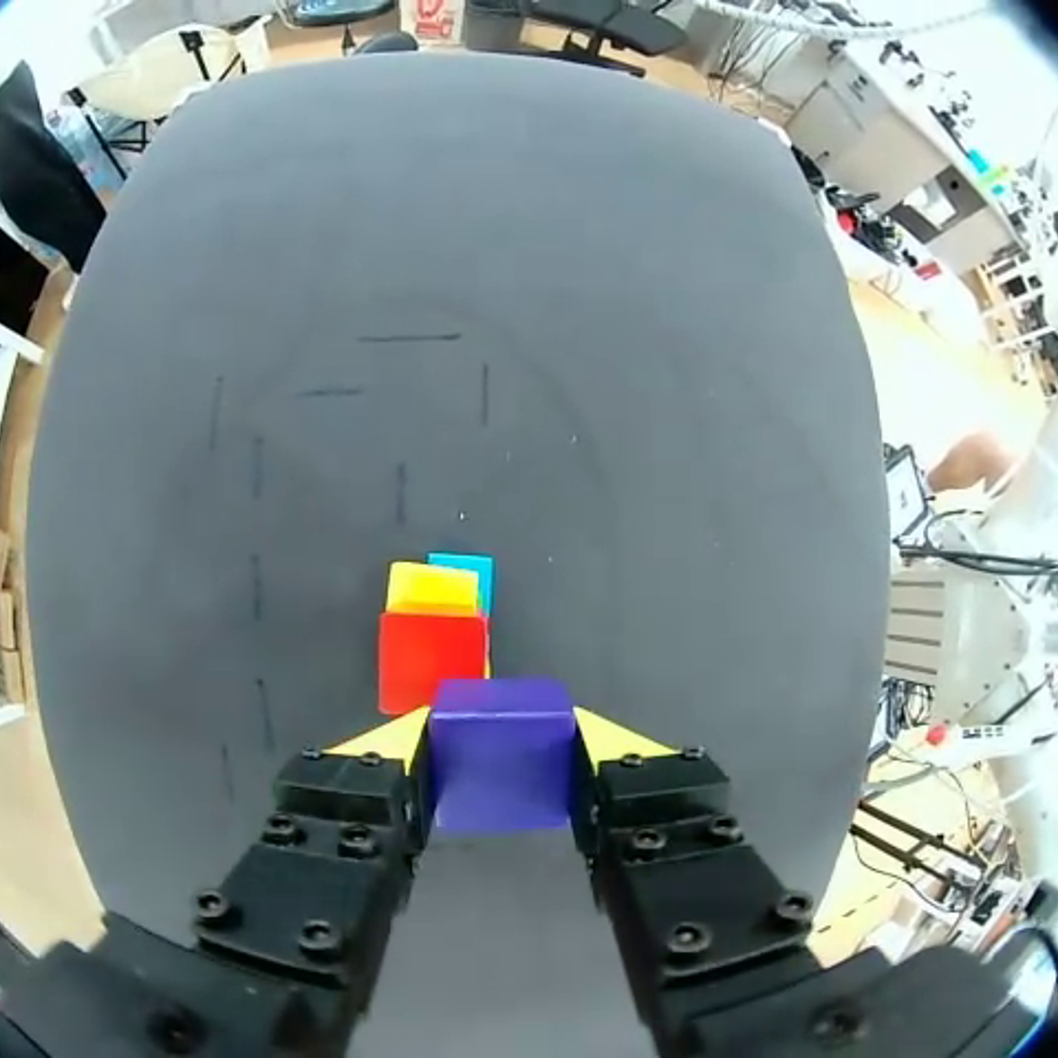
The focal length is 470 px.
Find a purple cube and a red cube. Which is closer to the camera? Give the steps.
Purple cube: pixel (503, 748), depth ≈ 9.6 cm
Red cube: pixel (435, 662), depth ≈ 12.6 cm
Comparison: 9.6 < 12.6
Answer: purple cube
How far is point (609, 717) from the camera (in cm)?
25.1
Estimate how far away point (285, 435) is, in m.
0.24
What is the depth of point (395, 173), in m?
0.25
